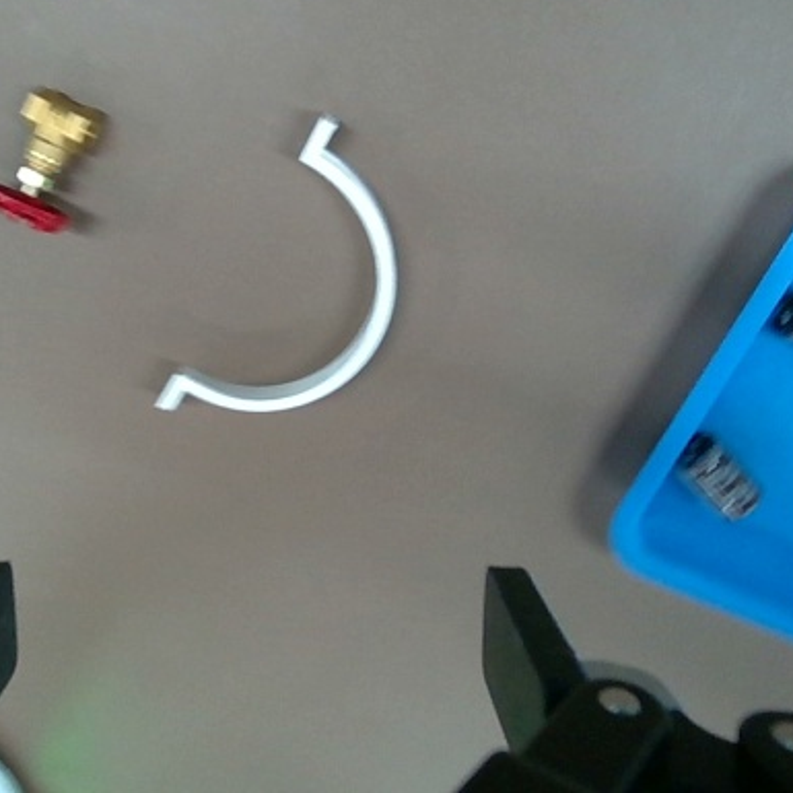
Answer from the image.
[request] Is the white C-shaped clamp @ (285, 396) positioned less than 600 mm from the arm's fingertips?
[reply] Yes.
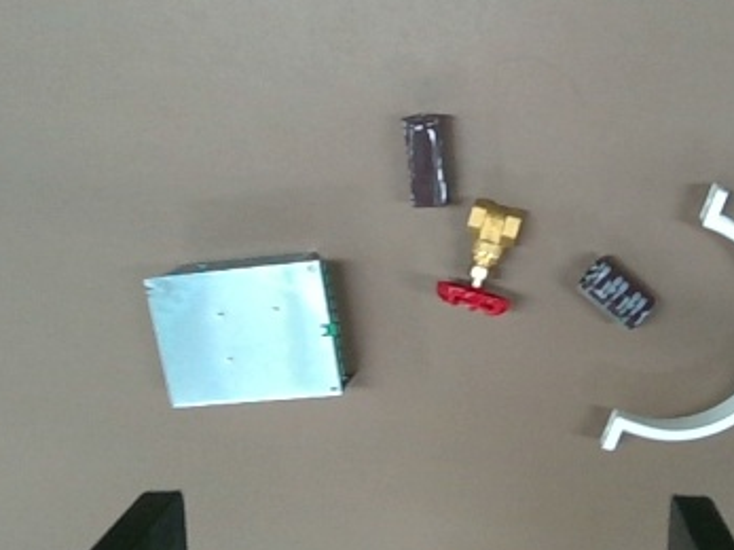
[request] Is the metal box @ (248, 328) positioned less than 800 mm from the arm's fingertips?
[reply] Yes.
